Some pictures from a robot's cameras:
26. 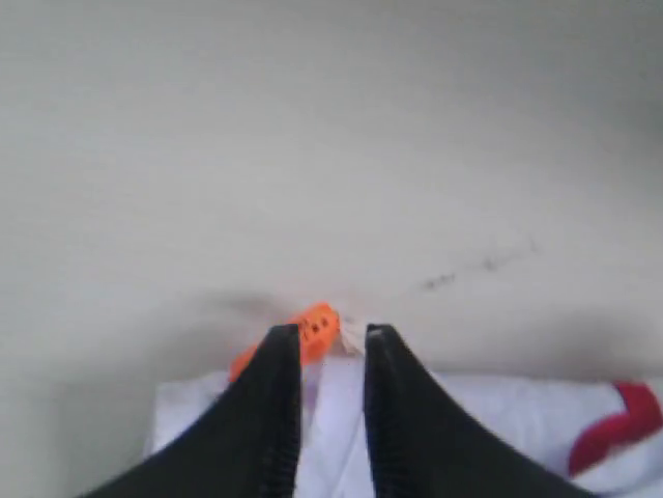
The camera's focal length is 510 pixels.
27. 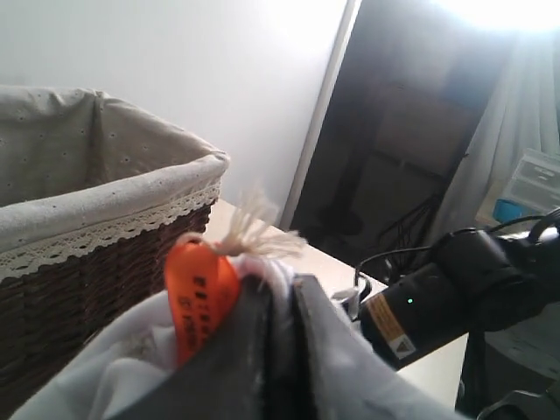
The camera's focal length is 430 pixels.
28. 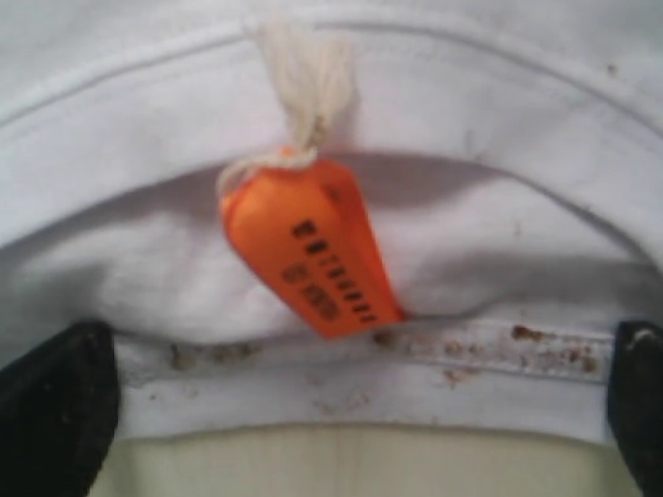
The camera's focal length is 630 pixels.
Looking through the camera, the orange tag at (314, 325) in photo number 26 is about 20.0 cm away.
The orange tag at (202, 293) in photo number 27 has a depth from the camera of 9.6 cm.
